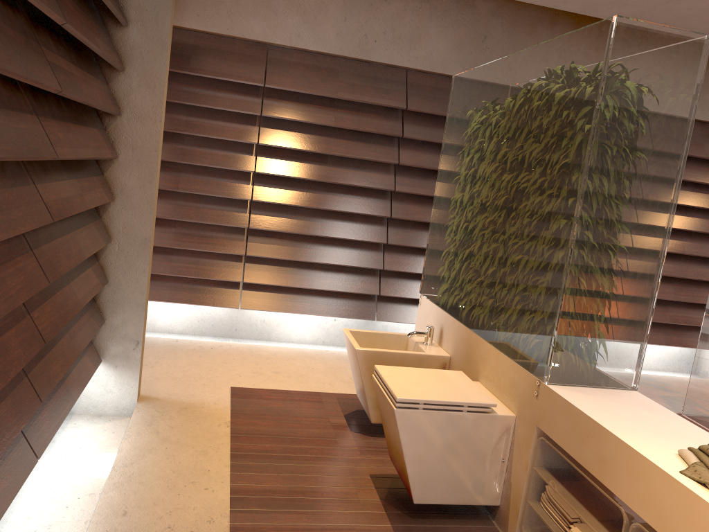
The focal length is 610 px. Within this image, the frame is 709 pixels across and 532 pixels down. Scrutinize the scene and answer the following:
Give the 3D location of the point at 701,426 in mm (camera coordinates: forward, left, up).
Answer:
(3556, -2007, -928)

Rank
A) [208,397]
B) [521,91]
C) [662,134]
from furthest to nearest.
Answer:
[208,397] → [521,91] → [662,134]

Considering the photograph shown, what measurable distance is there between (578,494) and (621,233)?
852mm

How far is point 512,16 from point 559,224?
283 cm

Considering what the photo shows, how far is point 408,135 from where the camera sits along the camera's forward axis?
429 centimetres

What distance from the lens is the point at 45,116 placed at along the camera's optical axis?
1848mm

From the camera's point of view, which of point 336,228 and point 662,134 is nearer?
point 662,134

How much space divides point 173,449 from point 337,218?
2.21 meters

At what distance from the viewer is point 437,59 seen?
14.1ft

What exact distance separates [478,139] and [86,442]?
7.23 ft

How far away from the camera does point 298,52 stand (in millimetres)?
4191

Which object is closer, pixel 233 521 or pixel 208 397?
pixel 233 521

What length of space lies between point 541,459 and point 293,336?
2684 mm

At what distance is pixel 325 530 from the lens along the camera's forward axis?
2111 millimetres

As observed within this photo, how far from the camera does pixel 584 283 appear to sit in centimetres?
203

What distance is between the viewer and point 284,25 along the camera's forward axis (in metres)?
4.08

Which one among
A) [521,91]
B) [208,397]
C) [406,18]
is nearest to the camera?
[521,91]

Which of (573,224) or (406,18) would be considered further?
(406,18)

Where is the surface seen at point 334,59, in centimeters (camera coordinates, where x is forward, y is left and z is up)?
(424, 14, 142)

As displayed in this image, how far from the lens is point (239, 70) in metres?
4.03

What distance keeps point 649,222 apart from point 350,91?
259cm

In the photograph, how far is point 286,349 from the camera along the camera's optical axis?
13.6 ft

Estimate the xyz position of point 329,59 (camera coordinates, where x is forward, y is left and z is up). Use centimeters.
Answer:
(424, 17, 143)
